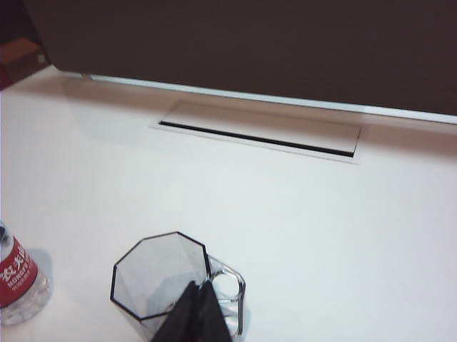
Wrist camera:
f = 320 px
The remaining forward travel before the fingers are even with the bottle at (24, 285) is 0.150 metres.
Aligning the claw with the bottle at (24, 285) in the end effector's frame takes 0.202 metres to the left and 0.187 metres down.
